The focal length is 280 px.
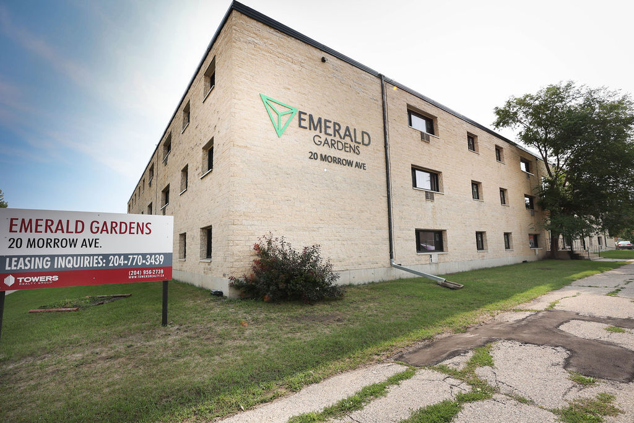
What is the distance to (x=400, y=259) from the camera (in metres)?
12.7

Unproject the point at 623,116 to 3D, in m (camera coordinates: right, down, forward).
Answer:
(21.03, -6.55, 19.48)

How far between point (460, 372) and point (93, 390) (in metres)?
4.24

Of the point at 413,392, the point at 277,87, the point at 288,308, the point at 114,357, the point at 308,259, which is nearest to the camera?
the point at 413,392

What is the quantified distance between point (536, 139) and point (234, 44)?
944 inches

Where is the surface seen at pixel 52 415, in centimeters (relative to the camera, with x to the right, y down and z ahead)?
(-250, 193, 268)

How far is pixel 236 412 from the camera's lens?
2.73m

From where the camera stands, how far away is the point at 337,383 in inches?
127

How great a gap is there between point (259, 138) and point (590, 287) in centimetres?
1202

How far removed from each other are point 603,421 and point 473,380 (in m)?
1.05

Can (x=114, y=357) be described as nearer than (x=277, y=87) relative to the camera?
Yes

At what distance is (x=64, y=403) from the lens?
9.54ft

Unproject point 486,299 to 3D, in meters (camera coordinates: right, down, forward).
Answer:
(4.72, 2.45, 7.90)

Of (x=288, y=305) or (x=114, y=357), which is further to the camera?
(x=288, y=305)

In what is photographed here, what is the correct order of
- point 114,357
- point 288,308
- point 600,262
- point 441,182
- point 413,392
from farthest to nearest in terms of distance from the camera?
point 600,262
point 441,182
point 288,308
point 114,357
point 413,392

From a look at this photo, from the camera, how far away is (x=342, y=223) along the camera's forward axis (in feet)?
35.5

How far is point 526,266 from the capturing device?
1770 centimetres

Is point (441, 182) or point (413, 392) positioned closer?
point (413, 392)

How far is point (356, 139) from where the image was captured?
12.0 metres

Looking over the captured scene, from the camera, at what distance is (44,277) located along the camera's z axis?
4.32 m

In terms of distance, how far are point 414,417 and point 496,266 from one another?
1841 cm

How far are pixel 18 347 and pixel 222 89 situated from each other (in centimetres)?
852

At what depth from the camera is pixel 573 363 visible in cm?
353
